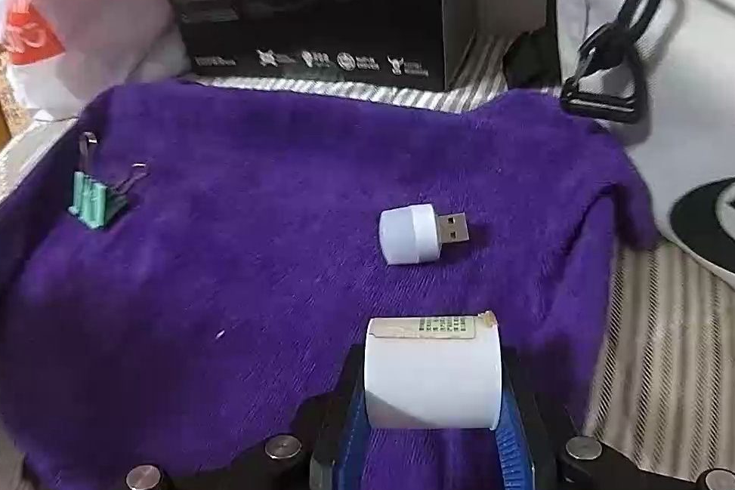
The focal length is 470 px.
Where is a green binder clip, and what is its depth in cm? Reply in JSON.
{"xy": [92, 199], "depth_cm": 21.7}
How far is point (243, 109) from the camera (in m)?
0.235
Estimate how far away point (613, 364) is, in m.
0.167
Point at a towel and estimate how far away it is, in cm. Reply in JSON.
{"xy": [243, 301], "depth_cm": 18.6}
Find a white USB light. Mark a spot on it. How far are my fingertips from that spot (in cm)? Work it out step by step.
Where the fingertips would meet: at (437, 369), depth ≈ 12.9 cm
White USB light: at (413, 235), depth ≈ 18.2 cm
Ahead = object depth - fingertip depth = 18.2 - 12.9 = 5.3 cm
Right of the fingertips ≈ -0.9 cm
Down from the fingertips ≈ -3.9 cm
Distance = sqrt(ahead^2 + right^2 + down^2) = sqrt(5.3^2 + (-0.9)^2 + (-3.9)^2) = 6.6 cm
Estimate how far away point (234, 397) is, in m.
0.158
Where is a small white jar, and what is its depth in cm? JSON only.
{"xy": [433, 373], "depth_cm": 10.3}
